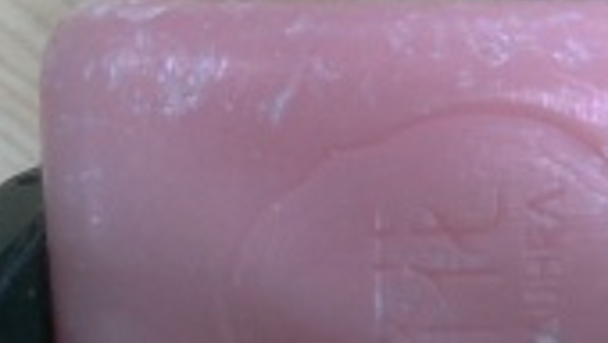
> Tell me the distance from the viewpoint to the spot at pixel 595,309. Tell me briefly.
65 millimeters.
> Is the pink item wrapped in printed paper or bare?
Not in printed paper; it looks bare
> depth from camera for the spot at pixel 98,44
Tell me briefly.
66 millimeters or so.
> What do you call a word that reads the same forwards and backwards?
It is called a palindrome.
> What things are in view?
A pink bar that looks like soap, a dark object at the left edge, and a pale beige surface.
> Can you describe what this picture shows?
It is a blurry close-up of a shiny pink block, which looks like a bar of soap, with a curved outline and characters pressed into its surface.
